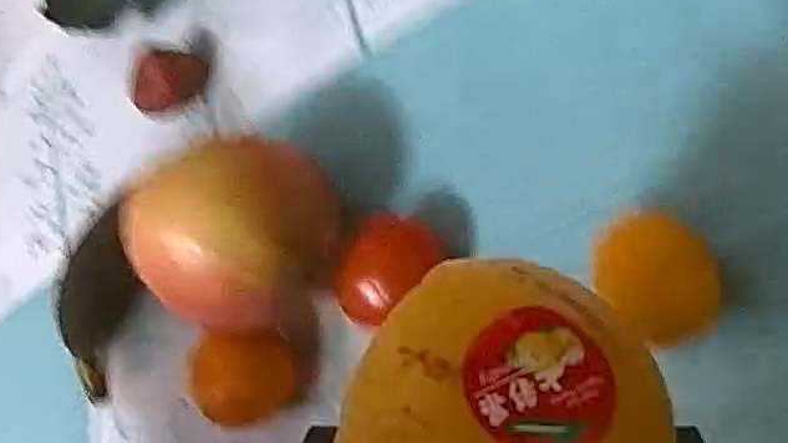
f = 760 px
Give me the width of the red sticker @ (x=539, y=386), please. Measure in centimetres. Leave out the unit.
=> 2.0
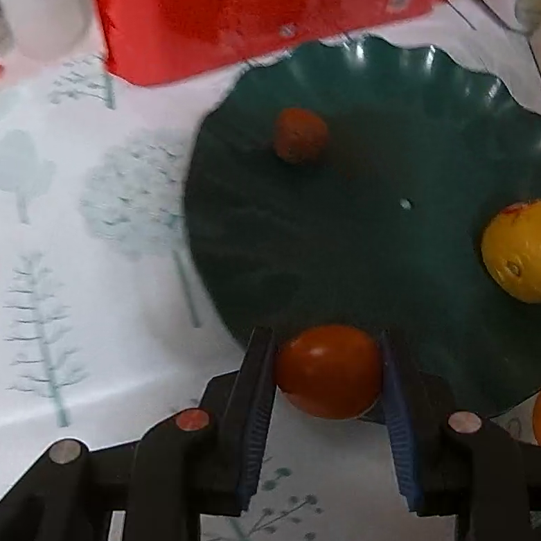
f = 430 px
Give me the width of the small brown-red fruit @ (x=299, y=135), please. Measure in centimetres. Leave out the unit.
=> 3.0
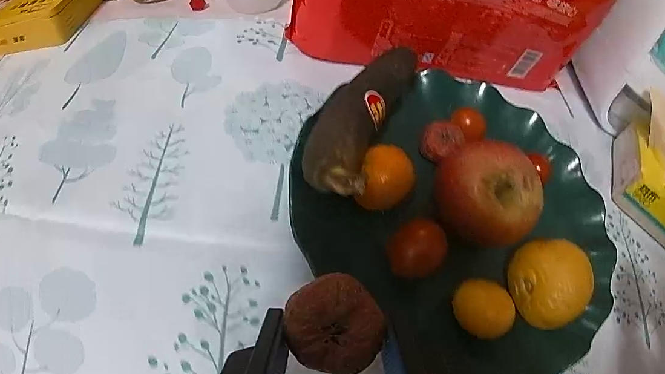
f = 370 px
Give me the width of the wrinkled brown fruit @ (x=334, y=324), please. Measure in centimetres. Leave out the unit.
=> 2.9
